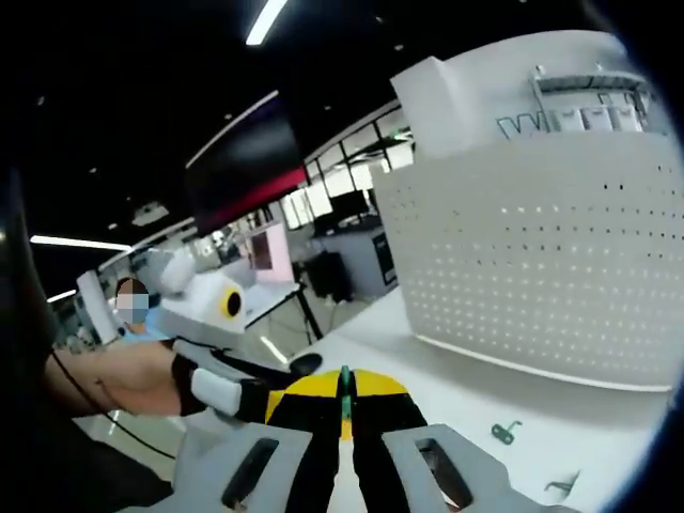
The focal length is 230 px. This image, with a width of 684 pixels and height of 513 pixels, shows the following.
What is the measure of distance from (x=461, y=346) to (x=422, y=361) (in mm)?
86

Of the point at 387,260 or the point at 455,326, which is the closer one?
the point at 455,326

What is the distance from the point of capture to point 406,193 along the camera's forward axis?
366 mm

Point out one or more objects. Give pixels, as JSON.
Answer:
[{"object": "thin green hook", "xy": [346, 407]}, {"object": "white perforated pegboard", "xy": [556, 267]}]

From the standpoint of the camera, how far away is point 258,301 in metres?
0.78

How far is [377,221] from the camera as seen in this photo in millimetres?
2814

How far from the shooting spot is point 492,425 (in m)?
0.22

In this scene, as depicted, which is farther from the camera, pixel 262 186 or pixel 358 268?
pixel 358 268

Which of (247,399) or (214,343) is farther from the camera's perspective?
(214,343)

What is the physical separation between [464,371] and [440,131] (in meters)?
2.65

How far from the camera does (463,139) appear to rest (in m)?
1.99

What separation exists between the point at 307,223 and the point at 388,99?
11.365 ft

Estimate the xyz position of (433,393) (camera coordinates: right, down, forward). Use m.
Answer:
(0.155, 0.230, 0.335)

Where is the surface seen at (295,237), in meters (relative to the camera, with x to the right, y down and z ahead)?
(-1.249, -0.660, 5.477)

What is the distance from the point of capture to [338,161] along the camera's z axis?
15.239ft

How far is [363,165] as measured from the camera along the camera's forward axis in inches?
165.20

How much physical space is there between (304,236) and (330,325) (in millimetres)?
3372

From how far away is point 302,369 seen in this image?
0.49 meters
